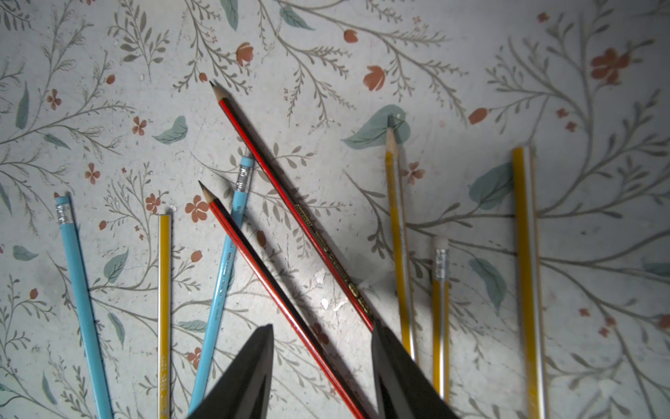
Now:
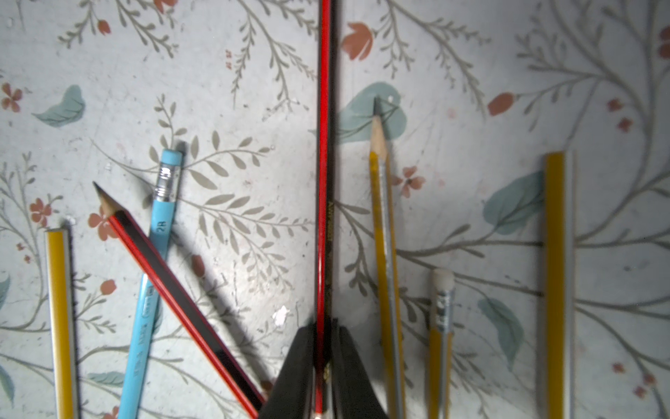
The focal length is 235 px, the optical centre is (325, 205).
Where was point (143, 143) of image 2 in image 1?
[226, 153]
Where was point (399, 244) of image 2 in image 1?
[407, 219]
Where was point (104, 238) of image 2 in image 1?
[195, 220]
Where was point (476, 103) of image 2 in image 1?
[460, 116]
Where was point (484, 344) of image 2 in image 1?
[475, 295]
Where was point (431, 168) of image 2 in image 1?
[429, 162]
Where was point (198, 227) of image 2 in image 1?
[262, 210]
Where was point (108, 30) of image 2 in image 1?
[205, 79]
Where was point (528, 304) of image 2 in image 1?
[508, 263]
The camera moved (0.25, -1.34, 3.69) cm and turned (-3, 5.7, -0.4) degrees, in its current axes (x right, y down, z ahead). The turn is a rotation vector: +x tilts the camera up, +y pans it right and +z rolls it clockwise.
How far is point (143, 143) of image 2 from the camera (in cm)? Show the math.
Match in image 1: (226, 153)
Lens distortion: small
With the camera's turn undone = (226, 153) rotated by (3, -5.7, 0.4) degrees = (196, 136)
Disparity in x = 196 - 143 = 53 px
Pixels from centre = 196 - 325 = -129 px
Depth = (focal length * move right - pixels from centre * move ahead) / disparity = (235 * 0.25 - (-129) * 3.69) / 53 = (58.75 - (-476.01)) / 53 = 534.76 / 53 = 10.1 cm
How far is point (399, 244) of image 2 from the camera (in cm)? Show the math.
Match in image 1: (407, 219)
Lens distortion: small
With the camera's turn undone = (407, 219) rotated by (3, -5.7, 0.4) degrees = (381, 207)
Disparity in y = 207 - 244 = -37 px
Pixels from centre = 207 - 205 = 2 px
Depth = (focal length * move down - pixels from centre * move ahead) / disparity = (235 * (-1.34) - 2 * 3.69) / (-37) = (-314.9 - 7.38) / (-37) = -322.28 / (-37) = 8.7 cm
